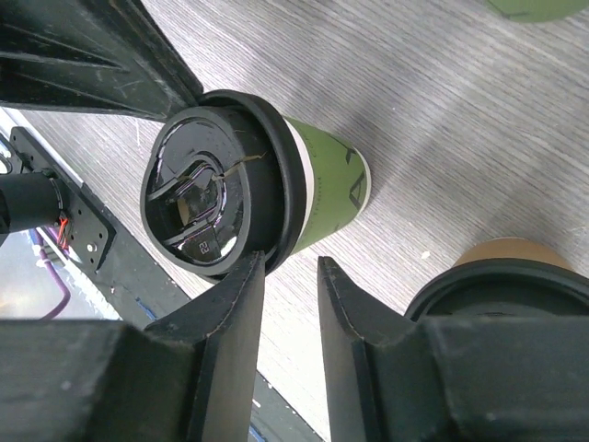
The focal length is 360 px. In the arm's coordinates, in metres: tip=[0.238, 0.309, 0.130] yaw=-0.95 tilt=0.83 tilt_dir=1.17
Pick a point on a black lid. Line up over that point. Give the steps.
Black lid: at (502, 285)
Where the gripper would land: (289, 264)
Offset right in the image ≈ 0.078 m
Offset up in the image ≈ -0.001 m
Image right, in the arm's axes = (cos(yaw), sin(yaw)) = (cos(-0.95), sin(-0.95)) = (0.582, -0.813)
Image up, in the arm's axes = (-sin(yaw), cos(yaw)) = (0.813, 0.582)
Move = offset right × image right + offset up × image up = 0.078 × (0.582, -0.813) + (-0.001) × (0.813, 0.582) = (0.045, -0.064) m
New position = tip + move = (0.238, 0.309) + (0.045, -0.064) = (0.283, 0.245) m
Distance to move = √(0.045² + (-0.064)²) = 0.078 m
Lined up already (within 0.02 m)? 0.078 ≥ 0.02, so no
